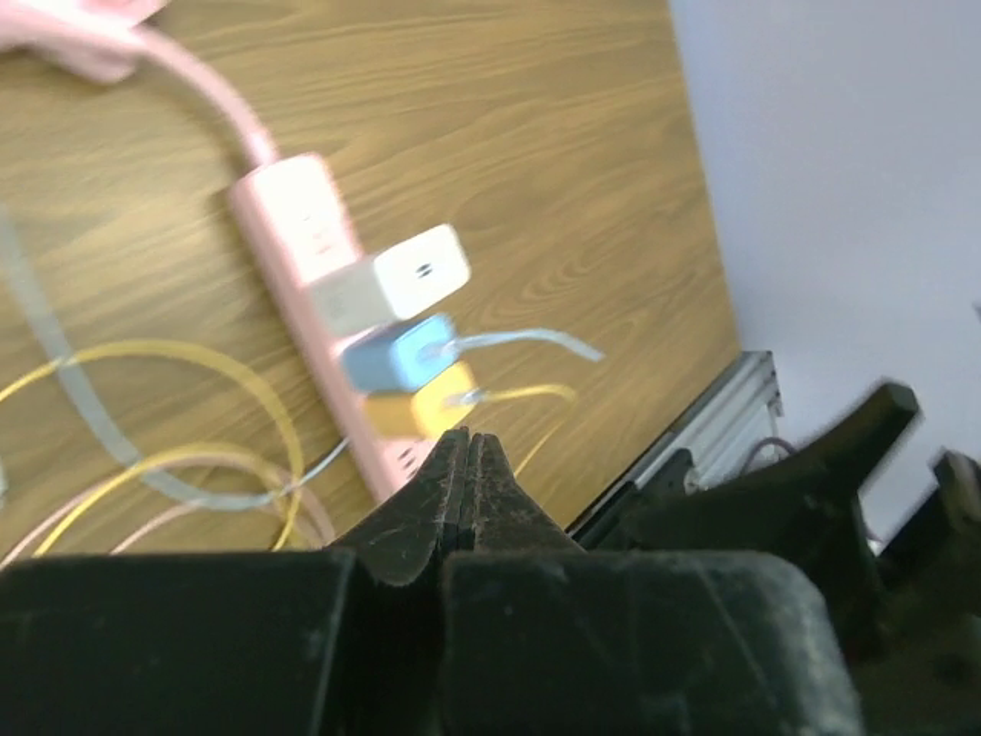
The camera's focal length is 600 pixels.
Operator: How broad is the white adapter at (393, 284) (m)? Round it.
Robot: roughly 0.03 metres
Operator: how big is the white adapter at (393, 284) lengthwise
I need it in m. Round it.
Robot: roughly 0.08 metres
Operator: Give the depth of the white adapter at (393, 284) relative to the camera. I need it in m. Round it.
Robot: roughly 0.27 metres
